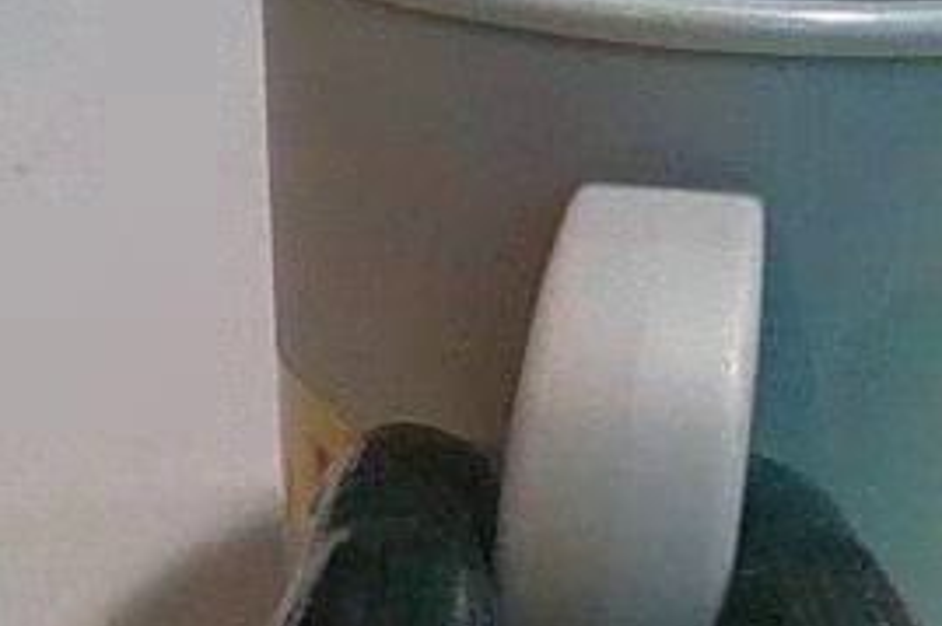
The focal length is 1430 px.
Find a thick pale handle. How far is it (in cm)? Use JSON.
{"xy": [625, 533], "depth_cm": 7.1}
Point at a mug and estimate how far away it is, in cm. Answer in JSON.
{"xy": [723, 204], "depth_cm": 9.0}
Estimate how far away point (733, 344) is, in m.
0.076
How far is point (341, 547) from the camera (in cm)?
7.6
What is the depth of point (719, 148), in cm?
9.3
